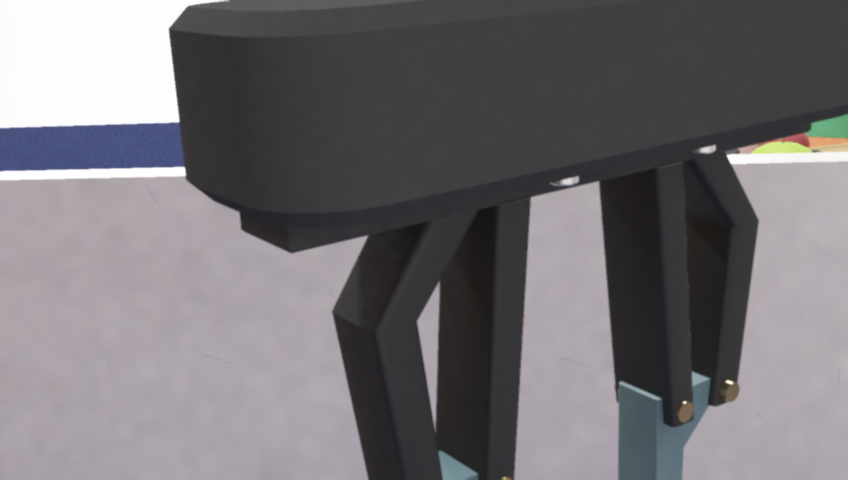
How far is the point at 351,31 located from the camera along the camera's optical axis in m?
0.136

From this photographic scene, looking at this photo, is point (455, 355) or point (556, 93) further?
point (455, 355)

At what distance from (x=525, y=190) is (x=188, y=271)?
424 millimetres

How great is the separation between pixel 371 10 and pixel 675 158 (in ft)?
0.276

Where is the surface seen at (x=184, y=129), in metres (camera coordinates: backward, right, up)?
(-0.161, -0.037, 0.017)

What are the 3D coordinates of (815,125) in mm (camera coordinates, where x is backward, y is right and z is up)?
(-1150, 438, 128)

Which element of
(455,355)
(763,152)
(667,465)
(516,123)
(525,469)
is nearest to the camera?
(516,123)

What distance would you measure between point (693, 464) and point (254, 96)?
1.565 ft

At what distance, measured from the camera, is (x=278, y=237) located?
157 millimetres

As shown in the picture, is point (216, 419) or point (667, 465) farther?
point (216, 419)

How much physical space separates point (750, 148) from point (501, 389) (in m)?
0.936

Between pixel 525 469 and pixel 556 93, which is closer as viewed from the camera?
pixel 556 93

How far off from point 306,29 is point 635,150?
6.3cm

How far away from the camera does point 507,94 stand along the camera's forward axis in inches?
5.99

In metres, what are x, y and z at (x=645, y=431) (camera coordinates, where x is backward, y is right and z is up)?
(-0.221, 0.048, -0.041)

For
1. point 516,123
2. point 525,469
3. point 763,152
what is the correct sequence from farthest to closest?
point 763,152
point 525,469
point 516,123

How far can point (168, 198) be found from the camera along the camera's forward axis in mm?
564

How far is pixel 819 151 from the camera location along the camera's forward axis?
0.978 m

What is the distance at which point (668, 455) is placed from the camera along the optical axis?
0.222 m

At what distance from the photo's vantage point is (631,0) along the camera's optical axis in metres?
0.163

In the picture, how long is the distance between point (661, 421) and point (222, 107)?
0.121 metres

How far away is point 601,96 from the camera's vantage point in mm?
163

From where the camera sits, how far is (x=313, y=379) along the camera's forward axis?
58.3cm
